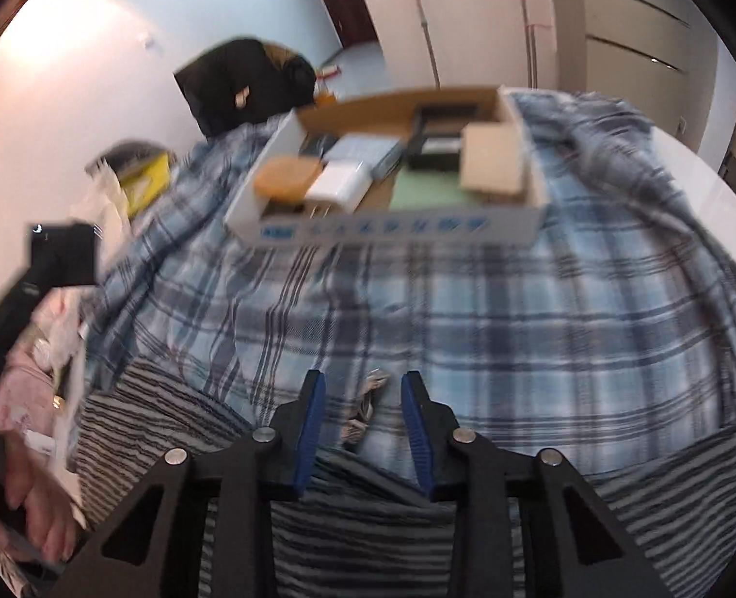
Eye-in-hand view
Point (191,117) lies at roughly 147.5 centimetres from the camera.
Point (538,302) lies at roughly 16.4 centimetres from the camera.
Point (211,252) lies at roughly 25.9 centimetres from the camera.
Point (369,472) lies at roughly 12.6 centimetres from the camera.
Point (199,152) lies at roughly 38.4 centimetres from the camera.
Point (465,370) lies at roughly 15.9 centimetres from the camera.
